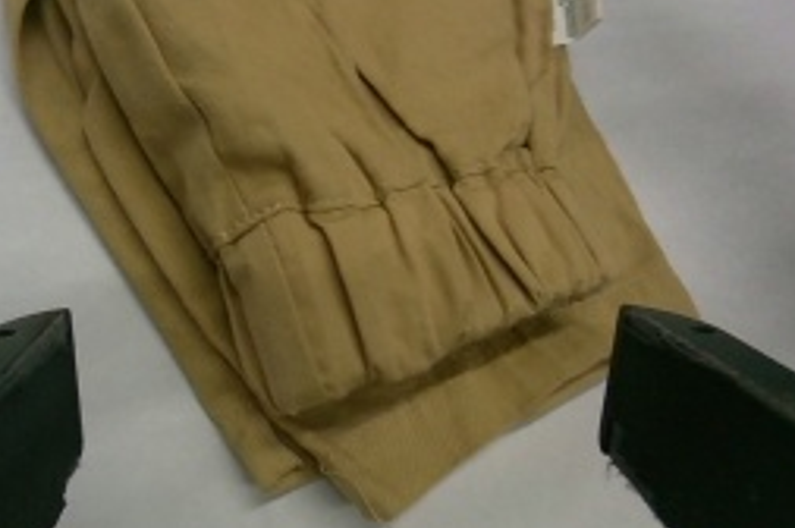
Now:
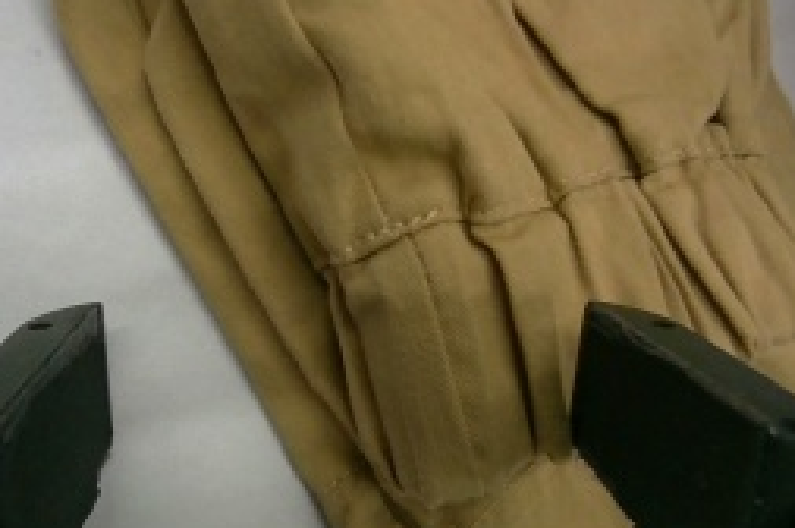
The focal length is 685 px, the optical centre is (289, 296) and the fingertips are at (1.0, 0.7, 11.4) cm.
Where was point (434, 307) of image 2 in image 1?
[281, 266]
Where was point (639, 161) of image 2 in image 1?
[451, 173]
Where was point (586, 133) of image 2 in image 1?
[407, 154]
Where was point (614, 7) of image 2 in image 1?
[435, 69]
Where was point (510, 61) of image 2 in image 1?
[352, 108]
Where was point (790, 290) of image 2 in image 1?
[568, 258]
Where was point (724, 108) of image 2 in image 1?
[530, 138]
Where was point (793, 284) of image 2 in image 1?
[570, 254]
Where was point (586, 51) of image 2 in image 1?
[412, 100]
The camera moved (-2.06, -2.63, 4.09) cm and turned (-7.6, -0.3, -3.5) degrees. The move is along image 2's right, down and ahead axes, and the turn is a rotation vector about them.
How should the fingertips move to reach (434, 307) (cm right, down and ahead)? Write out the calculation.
Match in image 1: (281, 266)
Lens distortion: small
Without the rotation = (281, 266) rotated by (7.6, 0.3, 3.5) degrees = (289, 174)
Shift in x = 289 - 434 = -145 px
Pixels from centre = 289 - 289 = 0 px
Depth = (focal length × move right - pixels from centre × move ahead) / shift = (685 × (-2.06) - 0 × 4.09) / (-145) = (-1411.1 - 0) / (-145) = -1411.1 / (-145) = 9.7 cm
Right of the camera = (x - centre x) × depth / focal length = (434 - 289) × 9.7 / 685 = 2.1 cm
Down from the camera = (y - centre y) × depth / focal length = (307 - 296) × 9.7 / 685 = 0.2 cm
From the fingertips = (right, down, depth) - fingertips = (2.1, 0.2, 9.7) - (1.0, 0.7, 11.4) = (1.1, -0.5, -1.7) cm
Between the fingers? maybe
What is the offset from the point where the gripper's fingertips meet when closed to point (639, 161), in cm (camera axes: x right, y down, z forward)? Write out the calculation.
Match in image 1: (451, 173)
Lens distortion: small
Without the rotation = (451, 173) rotated by (7.6, 0.3, 3.5) degrees = (470, 87)
Shift in x = 470 - 639 = -169 px
Pixels from centre = 470 - 289 = 181 px
Depth = (focal length × move right - pixels from centre × move ahead) / shift = (685 × (-2.06) - 181 × 4.09) / (-169) = (-1411.1 - 740.29) / (-169) = -2151.39 / (-169) = 12.7 cm
Right of the camera = (x - centre x) × depth / focal length = (639 - 289) × 12.7 / 685 = 6.5 cm
Down from the camera = (y - centre y) × depth / focal length = (161 - 296) × 12.7 / 685 = -2.5 cm
From the fingertips = (right, down, depth) - fingertips = (6.5, -2.5, 12.7) - (1.0, 0.7, 11.4) = (5.5, -3.2, 1.3) cm
Between the fingers? no
